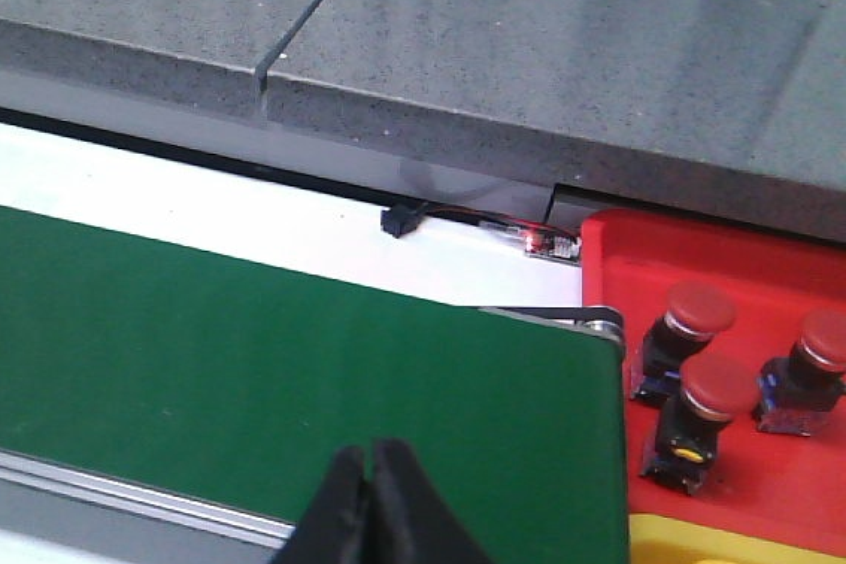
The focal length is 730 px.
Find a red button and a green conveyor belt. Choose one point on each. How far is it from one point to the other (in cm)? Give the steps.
Red button: at (699, 306), depth ~ 40.6 cm
Green conveyor belt: at (187, 370), depth ~ 35.3 cm
Gap across the image ~ 27.1 cm
Depth gap = 40.6 - 35.3 = 5.3 cm
Straight-line distance = sqrt(gap across the image**2 + depth gap**2) = sqrt(27.1**2 + 5.3**2) = 27.6 cm
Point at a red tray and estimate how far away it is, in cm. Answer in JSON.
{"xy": [775, 488], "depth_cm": 41.4}
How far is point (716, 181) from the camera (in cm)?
49.2
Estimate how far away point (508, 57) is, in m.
0.57
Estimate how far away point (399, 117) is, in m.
0.52
